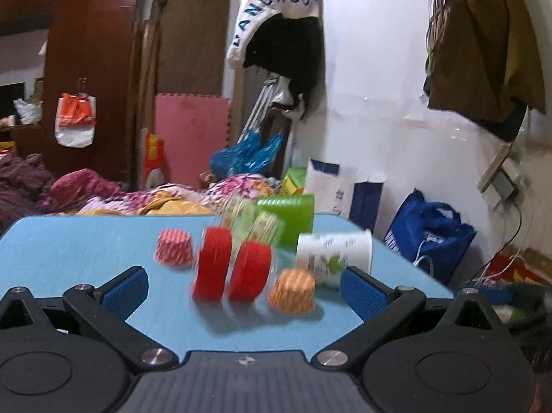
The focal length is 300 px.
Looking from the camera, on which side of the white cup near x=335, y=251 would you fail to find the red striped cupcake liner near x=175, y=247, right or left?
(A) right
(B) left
(A) right
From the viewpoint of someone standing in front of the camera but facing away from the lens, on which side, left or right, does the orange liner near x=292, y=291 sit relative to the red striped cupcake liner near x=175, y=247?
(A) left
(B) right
(B) right
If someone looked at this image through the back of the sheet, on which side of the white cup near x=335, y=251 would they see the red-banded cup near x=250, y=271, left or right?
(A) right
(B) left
(A) right
